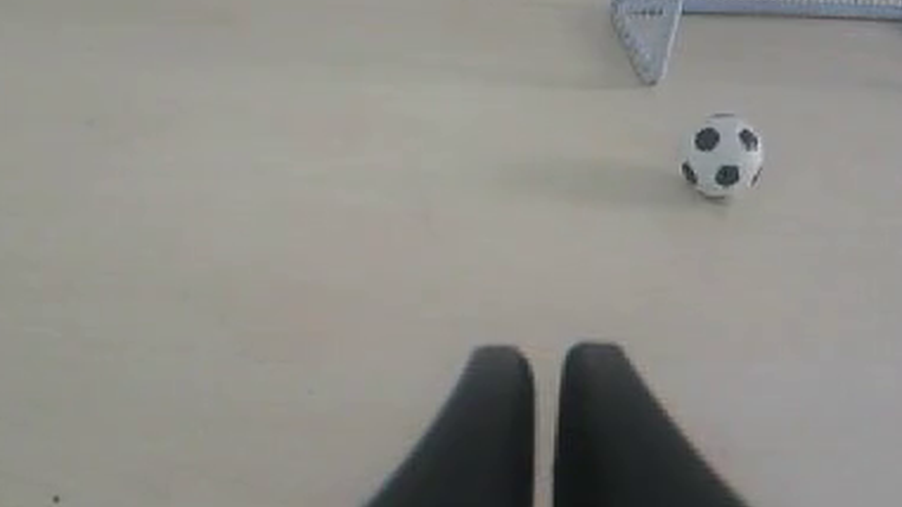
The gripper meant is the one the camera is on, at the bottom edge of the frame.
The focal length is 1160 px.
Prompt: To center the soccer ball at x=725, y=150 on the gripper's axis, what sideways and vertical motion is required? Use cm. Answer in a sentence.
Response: The in-plane displacement from the gripper axis to the soccer ball at x=725, y=150 amounts to 7.3 cm right and 9.2 cm down.

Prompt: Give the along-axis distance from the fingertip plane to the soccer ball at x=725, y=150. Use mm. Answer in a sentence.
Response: In the gripper's forward direction, the gap from the tips to the soccer ball at x=725, y=150 measures 366 mm.

